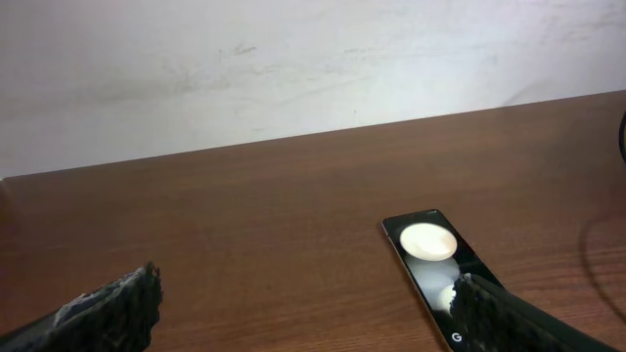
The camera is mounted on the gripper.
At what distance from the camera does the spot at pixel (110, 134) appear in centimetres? 57.7 centimeters
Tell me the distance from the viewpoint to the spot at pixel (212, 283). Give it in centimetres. 32.2 centimeters
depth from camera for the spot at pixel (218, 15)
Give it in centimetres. 50.3 centimeters
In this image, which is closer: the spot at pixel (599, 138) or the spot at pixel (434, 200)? The spot at pixel (434, 200)
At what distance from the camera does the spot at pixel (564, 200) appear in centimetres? 36.9 centimeters
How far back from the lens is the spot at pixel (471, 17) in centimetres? 54.3 centimeters
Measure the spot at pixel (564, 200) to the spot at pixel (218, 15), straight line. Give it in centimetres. 54.7 centimeters
